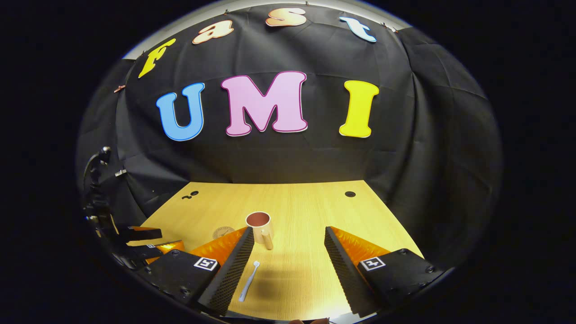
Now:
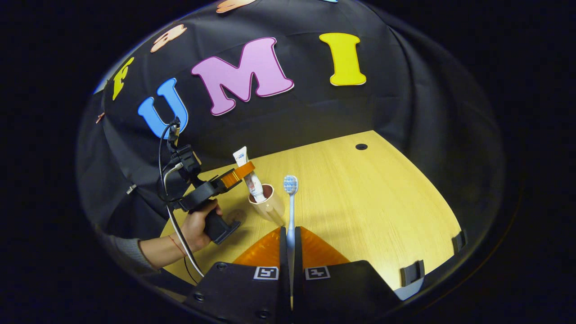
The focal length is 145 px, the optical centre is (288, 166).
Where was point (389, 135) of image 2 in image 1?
[377, 186]
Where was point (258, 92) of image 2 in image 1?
[274, 125]
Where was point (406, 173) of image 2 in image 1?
[385, 221]
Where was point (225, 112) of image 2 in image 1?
[239, 135]
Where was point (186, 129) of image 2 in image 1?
[195, 138]
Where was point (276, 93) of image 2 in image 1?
[289, 131]
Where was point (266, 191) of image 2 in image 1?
[263, 218]
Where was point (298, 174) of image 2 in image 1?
[289, 208]
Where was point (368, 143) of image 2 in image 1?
[356, 191]
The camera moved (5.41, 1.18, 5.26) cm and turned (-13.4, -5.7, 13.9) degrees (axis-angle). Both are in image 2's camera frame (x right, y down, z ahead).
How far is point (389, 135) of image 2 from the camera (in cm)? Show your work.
Match in image 1: (377, 186)
Lens distortion: too large to triangulate
Estimated depth ~ 61.4 cm
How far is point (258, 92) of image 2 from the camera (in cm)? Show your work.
Match in image 1: (274, 125)
Lens distortion: too large to triangulate
Estimated depth ~ 49.2 cm
